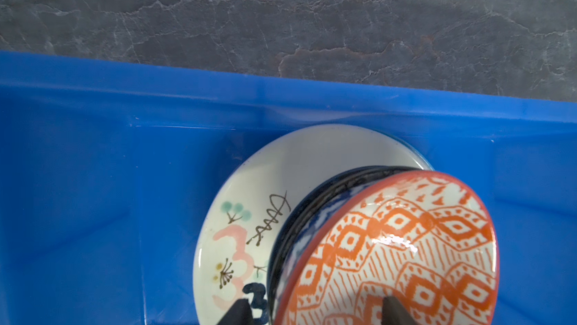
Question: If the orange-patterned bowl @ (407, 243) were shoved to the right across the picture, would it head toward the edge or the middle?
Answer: the edge

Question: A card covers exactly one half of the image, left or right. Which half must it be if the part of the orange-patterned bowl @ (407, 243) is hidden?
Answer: right

